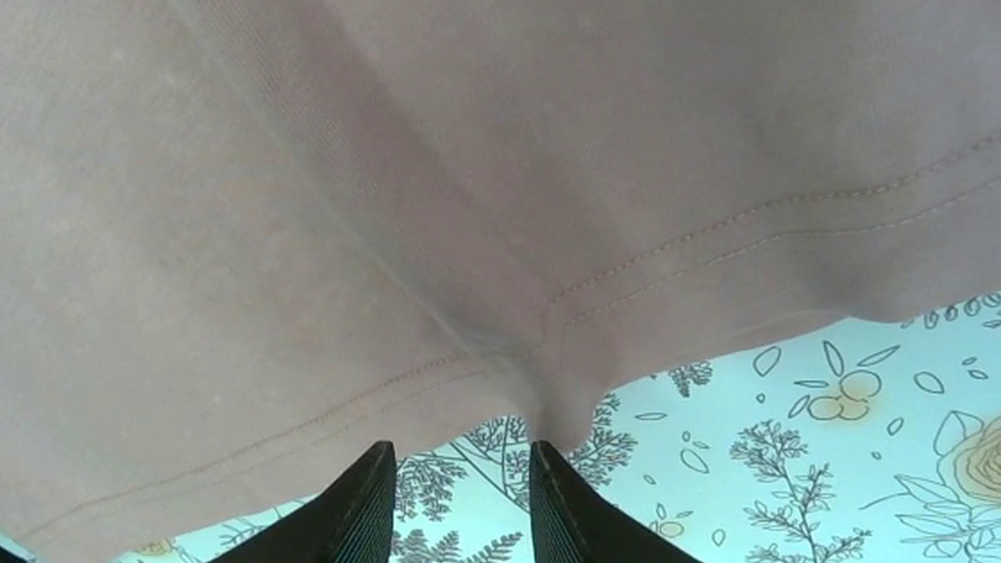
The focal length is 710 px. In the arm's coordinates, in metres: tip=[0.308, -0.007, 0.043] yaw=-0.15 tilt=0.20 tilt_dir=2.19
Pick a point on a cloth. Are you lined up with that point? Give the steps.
Cloth: at (269, 197)
Spot straight below the gripper: (476, 357)
Offset right in the image ~ -0.046 m
Offset up in the image ~ 0.039 m
Image right, in the arm's axes = (cos(yaw), sin(yaw)) = (cos(-0.15), sin(-0.15)) = (0.989, -0.149)
Image up, in the arm's axes = (-sin(yaw), cos(yaw)) = (0.149, 0.989)
Move = offset right * image right + offset up * image up = -0.046 * (0.989, -0.149) + 0.039 * (0.149, 0.989) = (-0.040, 0.045) m
New position = tip + move = (0.308, -0.007) + (-0.040, 0.045) = (0.268, 0.038) m
Distance to move = sqrt((-0.040)**2 + 0.045**2) = 0.060 m
Lined up (within 0.02 m)? 0.060 >= 0.02, so no
